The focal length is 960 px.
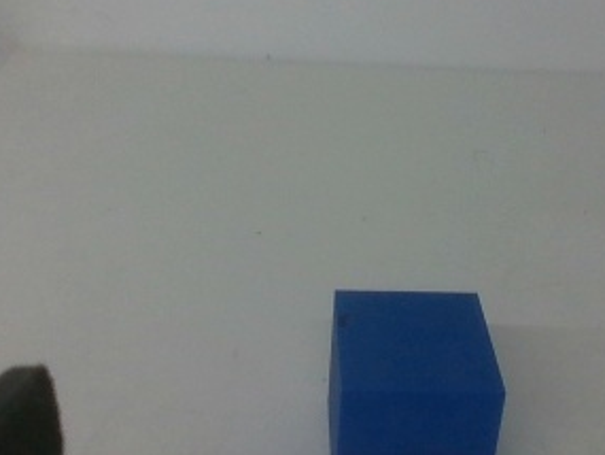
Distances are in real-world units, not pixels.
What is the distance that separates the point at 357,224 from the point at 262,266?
0.06m

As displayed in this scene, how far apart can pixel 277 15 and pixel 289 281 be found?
0.839 feet

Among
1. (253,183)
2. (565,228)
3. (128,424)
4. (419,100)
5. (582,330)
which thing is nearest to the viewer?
(128,424)

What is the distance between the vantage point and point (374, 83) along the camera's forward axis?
24.22 inches

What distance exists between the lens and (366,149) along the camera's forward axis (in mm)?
536

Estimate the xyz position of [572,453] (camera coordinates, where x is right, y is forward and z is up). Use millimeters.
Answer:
(95, 341, -80)

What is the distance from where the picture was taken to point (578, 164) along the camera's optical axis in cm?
52.4

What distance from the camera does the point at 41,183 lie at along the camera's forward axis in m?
0.50

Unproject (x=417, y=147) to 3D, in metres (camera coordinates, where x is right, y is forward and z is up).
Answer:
(0.065, 0.539, 0.045)

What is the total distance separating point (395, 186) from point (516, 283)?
100 millimetres

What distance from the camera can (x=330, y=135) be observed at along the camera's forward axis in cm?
55.1

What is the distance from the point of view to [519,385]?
1.215 feet

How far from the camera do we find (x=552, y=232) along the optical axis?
0.47m

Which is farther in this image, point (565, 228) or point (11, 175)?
point (11, 175)

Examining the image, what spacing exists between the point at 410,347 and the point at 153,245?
0.18 metres

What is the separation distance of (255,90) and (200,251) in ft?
0.61

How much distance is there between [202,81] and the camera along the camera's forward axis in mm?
614

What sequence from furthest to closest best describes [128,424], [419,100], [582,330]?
[419,100] > [582,330] > [128,424]

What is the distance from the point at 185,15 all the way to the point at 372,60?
0.13m

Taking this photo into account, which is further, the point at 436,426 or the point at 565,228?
the point at 565,228

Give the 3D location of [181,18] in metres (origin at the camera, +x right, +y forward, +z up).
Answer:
(-0.080, 0.631, 0.138)

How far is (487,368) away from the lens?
295mm

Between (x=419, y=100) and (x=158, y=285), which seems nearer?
(x=158, y=285)
